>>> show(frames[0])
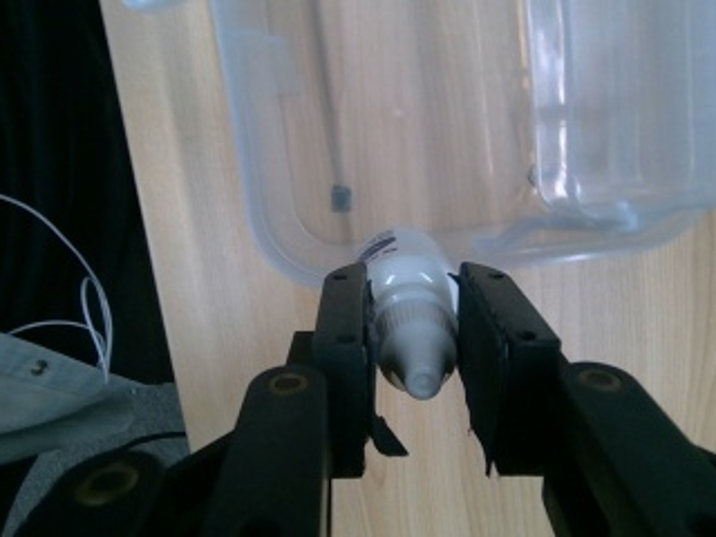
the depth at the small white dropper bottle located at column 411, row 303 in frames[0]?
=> Somewhere near 0.100 meters.
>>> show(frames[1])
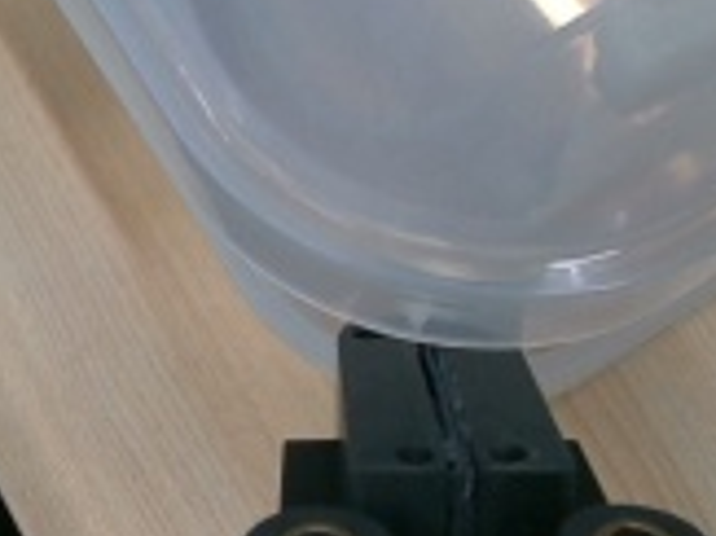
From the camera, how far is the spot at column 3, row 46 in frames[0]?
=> The camera is 0.278 meters from the spot at column 3, row 46 in frames[0].
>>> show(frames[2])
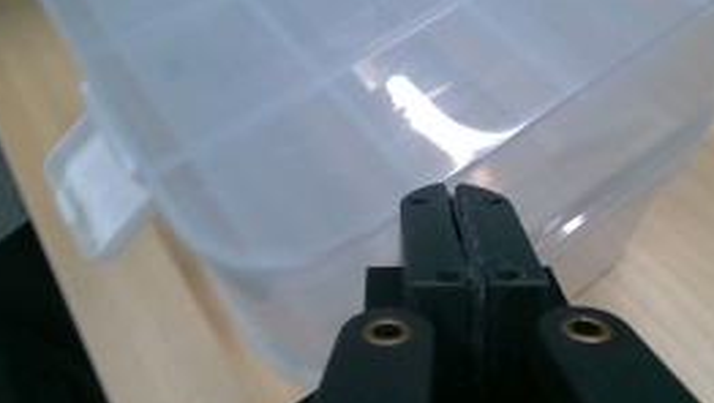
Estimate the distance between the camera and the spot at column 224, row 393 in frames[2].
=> Roughly 0.289 meters.
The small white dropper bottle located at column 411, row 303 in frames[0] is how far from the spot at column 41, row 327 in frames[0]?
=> Estimated: 0.332 meters.
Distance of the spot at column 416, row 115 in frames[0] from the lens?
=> I'd say 0.282 meters.
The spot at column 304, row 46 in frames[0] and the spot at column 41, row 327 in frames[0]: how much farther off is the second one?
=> It's 0.064 meters farther away.
